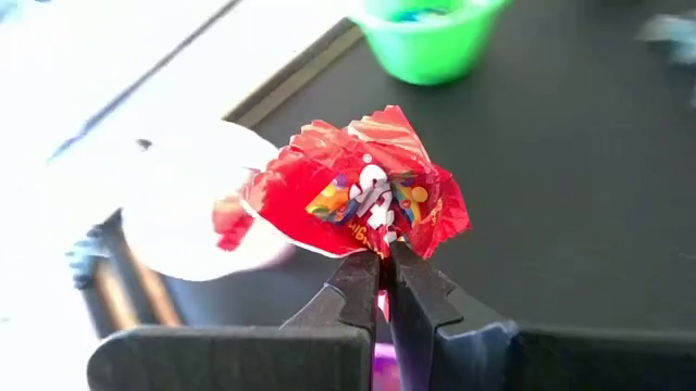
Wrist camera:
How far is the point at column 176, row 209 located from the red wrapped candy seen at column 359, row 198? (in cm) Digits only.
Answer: 27.8
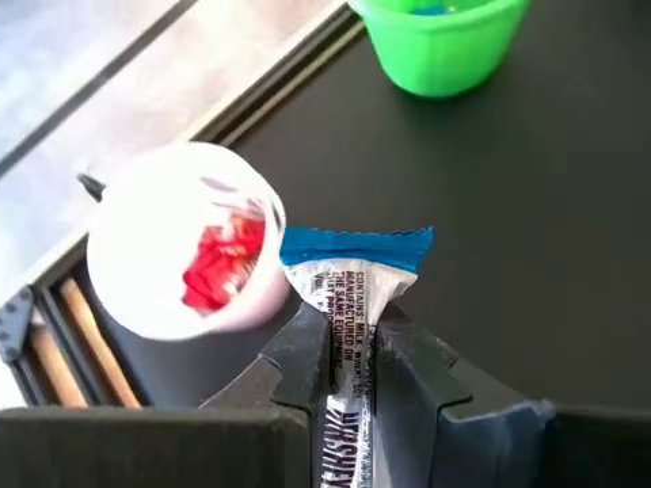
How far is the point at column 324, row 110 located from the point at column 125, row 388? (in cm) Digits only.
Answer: 33.9
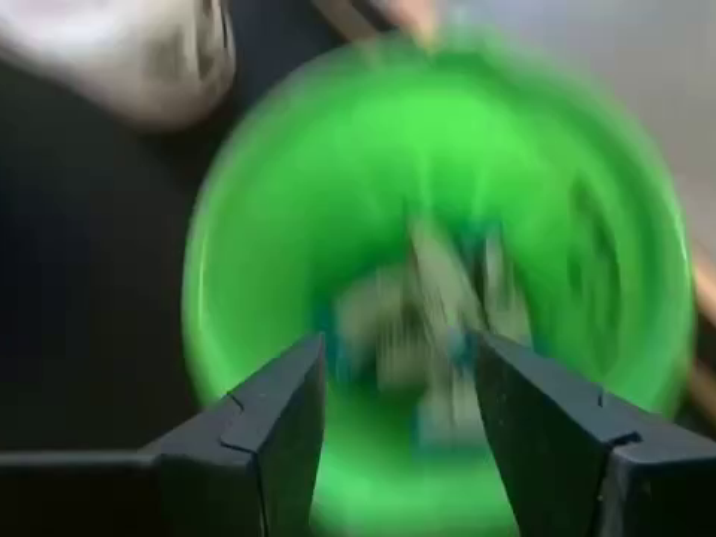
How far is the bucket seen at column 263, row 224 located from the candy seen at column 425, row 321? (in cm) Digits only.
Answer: 9.8
